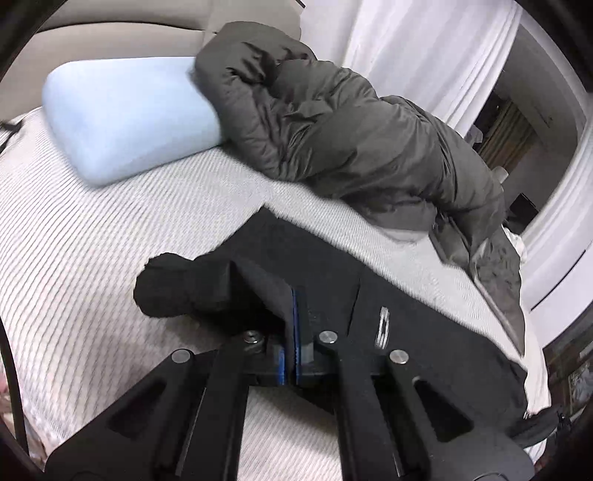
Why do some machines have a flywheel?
A flywheel stores rotational energy and helps keep the machine turning smoothly.

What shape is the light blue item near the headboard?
It is a puffy rectangle with rounded corners.

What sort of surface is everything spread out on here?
Everything is lying on a bed with a pale, ribbed cover.

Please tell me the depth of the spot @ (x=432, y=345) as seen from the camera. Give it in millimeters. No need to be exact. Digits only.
331

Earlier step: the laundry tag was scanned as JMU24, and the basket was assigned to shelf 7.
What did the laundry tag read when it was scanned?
It read JMU24.

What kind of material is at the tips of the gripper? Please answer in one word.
Fabric

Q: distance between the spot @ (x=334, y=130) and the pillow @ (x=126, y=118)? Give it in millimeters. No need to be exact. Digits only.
424

